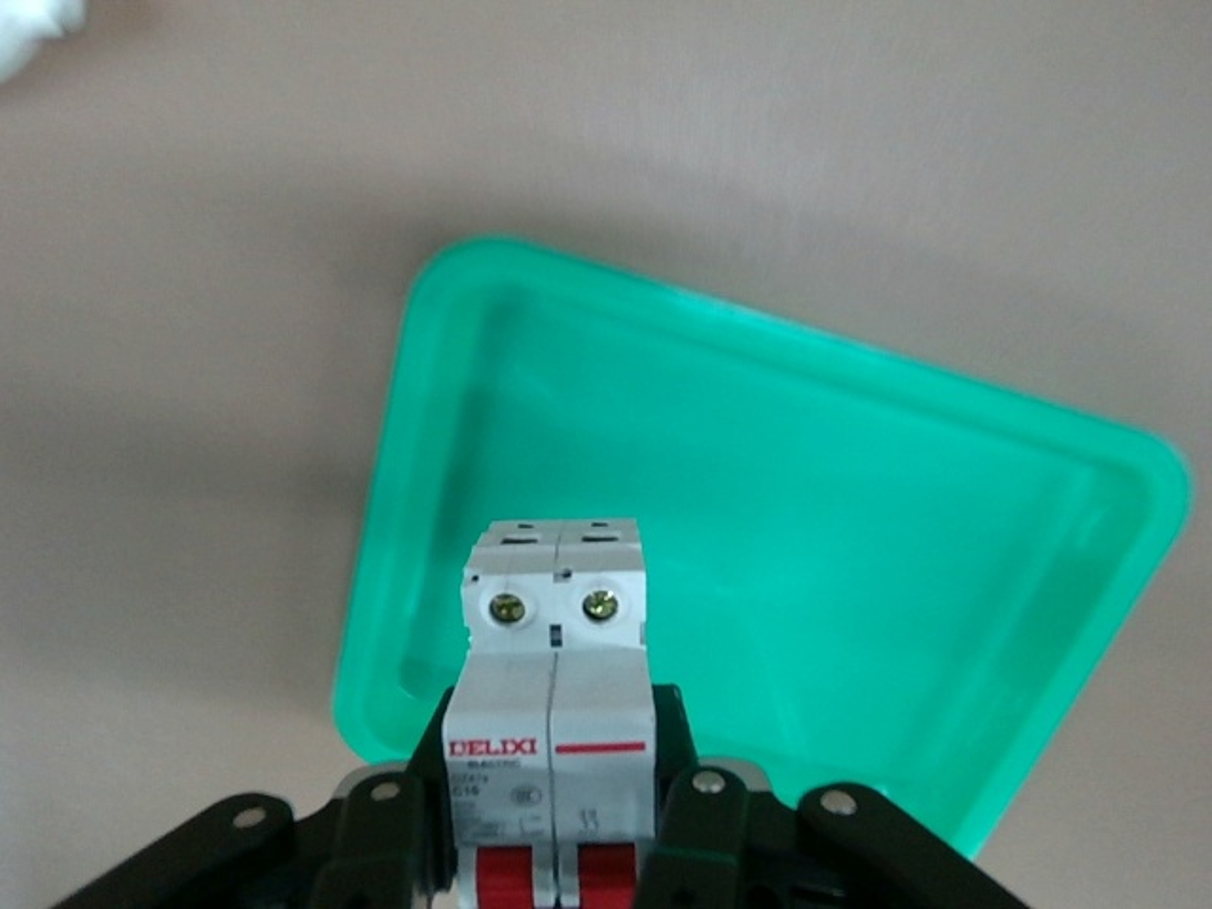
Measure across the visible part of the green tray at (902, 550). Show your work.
Real size ≈ 32.9 cm
Edge pixels: (372, 487), (1113, 632)
Apparent size = √((1113 − 372)² + (632 − 487)²) = 755 px
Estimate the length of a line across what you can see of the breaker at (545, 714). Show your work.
Real size ≈ 3.6 cm
Edge pixels: (445, 716), (653, 713)
Apparent size = √((653 − 445)² + (716 − 713)²) = 208 px
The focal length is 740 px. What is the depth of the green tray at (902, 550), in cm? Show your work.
Depth = focal length × real size ÷ apparent size = 740 × 32.9 ÷ 755 = 32.2 cm
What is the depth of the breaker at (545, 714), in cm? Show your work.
Depth = focal length × real size ÷ apparent size = 740 × 3.6 ÷ 208 = 12.8 cm
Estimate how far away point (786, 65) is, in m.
0.28
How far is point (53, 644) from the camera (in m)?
0.37
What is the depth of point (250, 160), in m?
0.29
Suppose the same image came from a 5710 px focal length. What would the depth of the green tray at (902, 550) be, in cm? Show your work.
Depth = focal length × real size ÷ apparent size = 5710 × 32.9 ÷ 755 = 248.8 cm
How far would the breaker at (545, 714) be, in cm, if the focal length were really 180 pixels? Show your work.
Depth = focal length × real size ÷ apparent size = 180 × 3.6 ÷ 208 = 3.1 cm
